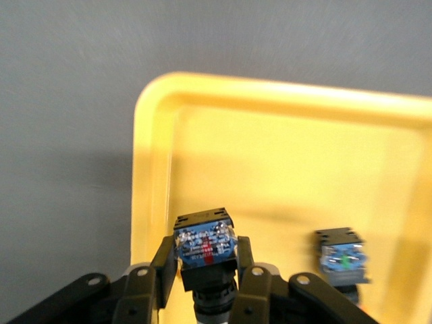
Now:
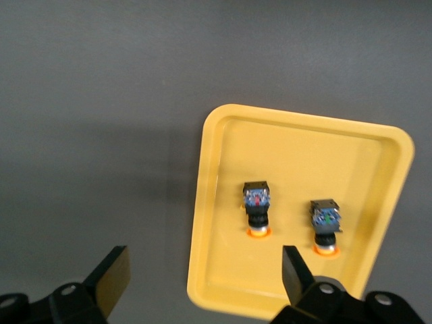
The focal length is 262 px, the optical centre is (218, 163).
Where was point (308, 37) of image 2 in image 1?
out of view
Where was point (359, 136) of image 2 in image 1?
[387, 122]
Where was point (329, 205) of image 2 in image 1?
[345, 238]
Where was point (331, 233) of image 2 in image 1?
[353, 285]
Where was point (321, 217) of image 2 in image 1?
[334, 259]
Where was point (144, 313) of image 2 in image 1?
out of view
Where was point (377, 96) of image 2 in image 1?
[411, 58]
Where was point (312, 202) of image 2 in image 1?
[318, 234]
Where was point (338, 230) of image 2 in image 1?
[363, 279]
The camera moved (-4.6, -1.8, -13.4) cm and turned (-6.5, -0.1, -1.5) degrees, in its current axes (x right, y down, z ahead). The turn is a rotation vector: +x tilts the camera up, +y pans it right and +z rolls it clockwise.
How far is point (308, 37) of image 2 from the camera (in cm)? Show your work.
Match in image 1: out of view, so can't triangulate
Depth by eye ≈ 31.9 cm
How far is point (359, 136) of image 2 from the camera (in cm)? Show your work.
Match in image 1: (387, 122)
Lens distortion: small
Without the rotation = (387, 122) rotated by (6.5, 0.1, 1.5) degrees = (393, 95)
Shift in y = 95 − 136 = -41 px
Pixels from centre = 95 − 163 = -68 px
Depth = (focal length × move down − pixels from centre × move ahead) / shift = (262 × (-1.8) − (-68) × (-13.4)) / (-41) = (-471.6 − 911.2) / (-41) = -1382.8 / (-41) = 33.7 cm
